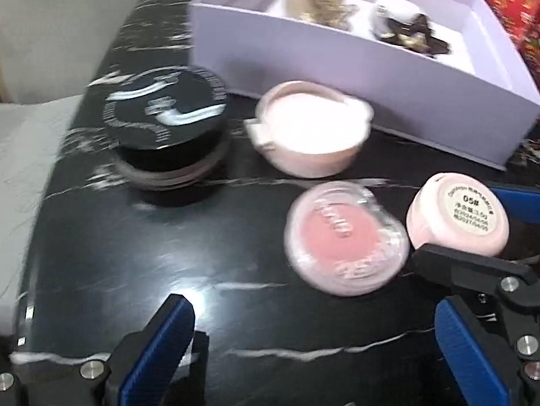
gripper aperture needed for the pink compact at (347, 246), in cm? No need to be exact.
6

